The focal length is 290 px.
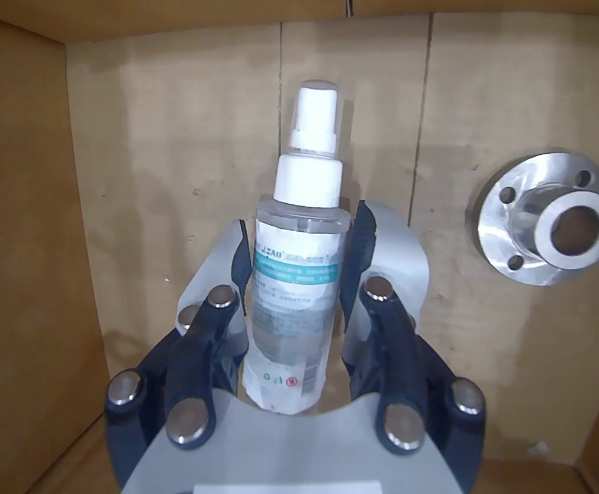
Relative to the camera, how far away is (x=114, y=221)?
15.7 cm

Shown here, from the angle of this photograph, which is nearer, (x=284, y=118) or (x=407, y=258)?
(x=407, y=258)

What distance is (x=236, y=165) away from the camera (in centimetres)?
13.4

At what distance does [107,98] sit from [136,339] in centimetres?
13.6

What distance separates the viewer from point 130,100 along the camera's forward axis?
0.138 meters

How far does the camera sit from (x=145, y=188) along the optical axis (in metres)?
0.147

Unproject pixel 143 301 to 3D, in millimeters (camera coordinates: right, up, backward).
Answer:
(-88, -31, -165)

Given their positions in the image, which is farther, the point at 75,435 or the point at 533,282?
the point at 75,435

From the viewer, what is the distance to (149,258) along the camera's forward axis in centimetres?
15.7

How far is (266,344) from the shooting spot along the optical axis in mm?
118

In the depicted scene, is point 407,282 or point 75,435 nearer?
point 407,282

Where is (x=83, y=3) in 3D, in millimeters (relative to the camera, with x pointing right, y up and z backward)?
(-89, 100, -105)

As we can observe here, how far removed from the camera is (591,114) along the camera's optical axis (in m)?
0.102

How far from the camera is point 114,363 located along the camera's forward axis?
0.604ft

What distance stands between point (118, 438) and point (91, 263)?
0.139 metres

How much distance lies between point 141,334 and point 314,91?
0.163 m

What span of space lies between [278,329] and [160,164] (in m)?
0.100
